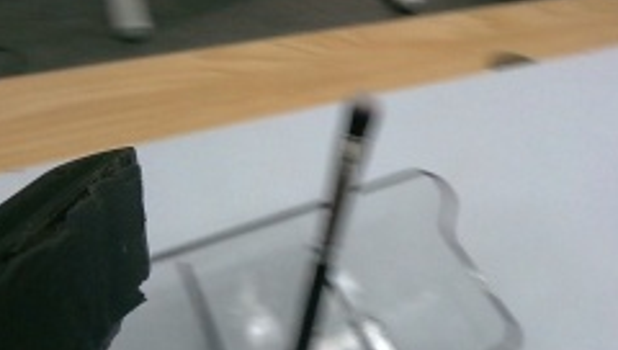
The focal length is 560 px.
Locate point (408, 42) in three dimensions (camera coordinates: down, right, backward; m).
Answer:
(-0.106, 0.080, -0.437)

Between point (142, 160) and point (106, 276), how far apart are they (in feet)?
0.774

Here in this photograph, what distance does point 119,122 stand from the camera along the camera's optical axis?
0.352 meters

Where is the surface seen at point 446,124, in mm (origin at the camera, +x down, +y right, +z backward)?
(-32, 89, -351)

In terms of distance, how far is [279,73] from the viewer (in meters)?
0.395

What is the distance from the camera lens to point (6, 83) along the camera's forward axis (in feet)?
1.196

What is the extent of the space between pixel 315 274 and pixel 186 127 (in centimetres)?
20.7

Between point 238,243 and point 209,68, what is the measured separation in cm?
25.1

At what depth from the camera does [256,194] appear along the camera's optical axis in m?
0.300

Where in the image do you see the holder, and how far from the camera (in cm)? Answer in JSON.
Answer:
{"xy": [439, 289], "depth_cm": 18.3}

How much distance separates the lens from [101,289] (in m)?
0.080

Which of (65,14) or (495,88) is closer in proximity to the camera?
(495,88)

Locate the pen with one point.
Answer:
(312, 317)

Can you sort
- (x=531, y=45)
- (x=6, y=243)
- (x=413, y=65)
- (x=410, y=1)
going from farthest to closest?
(x=410, y=1) → (x=531, y=45) → (x=413, y=65) → (x=6, y=243)

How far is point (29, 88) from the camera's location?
363 mm

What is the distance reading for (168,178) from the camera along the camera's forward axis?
0.302 m

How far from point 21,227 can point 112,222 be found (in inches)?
0.58

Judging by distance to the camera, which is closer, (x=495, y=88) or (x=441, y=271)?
(x=441, y=271)

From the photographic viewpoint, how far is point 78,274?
0.074 m
